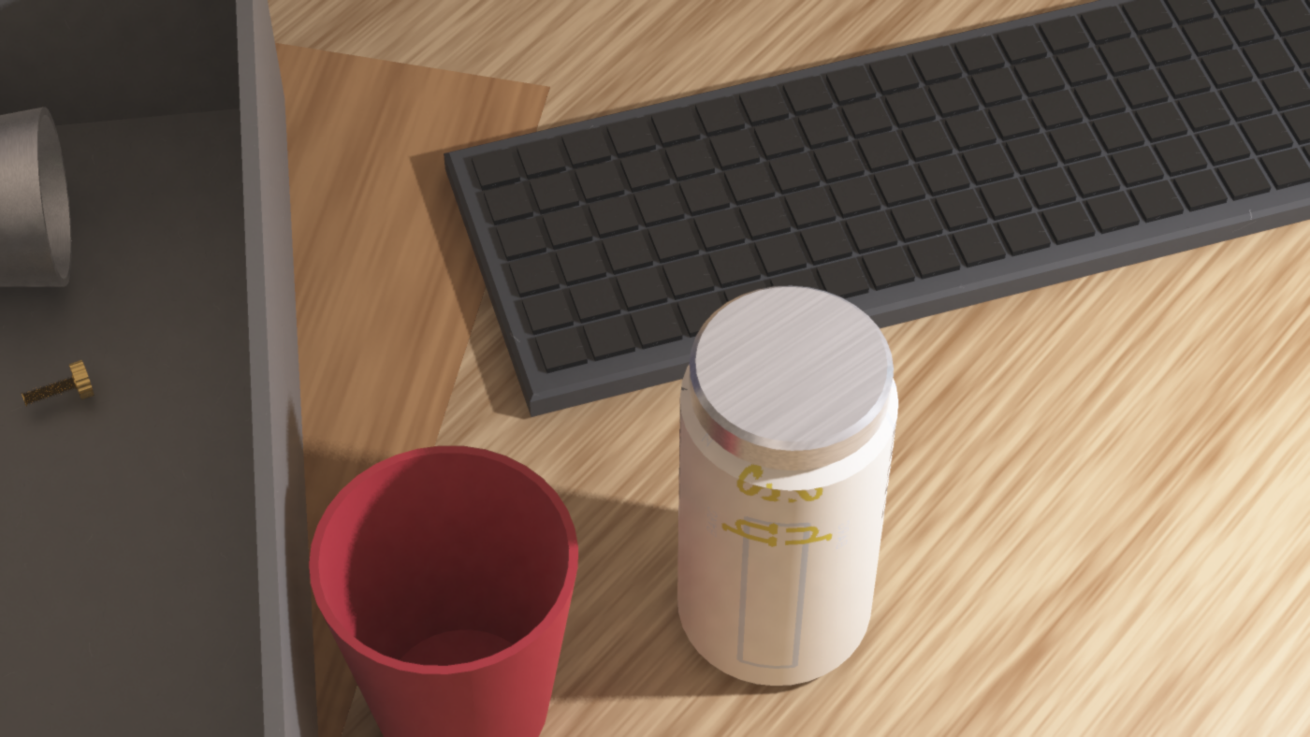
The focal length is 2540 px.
(1) please estimate depth for the bolt located at 64,385
(in centimetres)
Solution: About 96.3 cm.
(2) Which one is less deep in the scene, the point at 557,531 or the keyboard located at 890,181?
Solution: The point at 557,531.
(3) For this photo, is the point at 1217,42 or the jar located at 782,483 closer to the camera?
Solution: The jar located at 782,483.
(4) The cup located at 448,590: less than 200 cm from camera?
Solution: Yes.
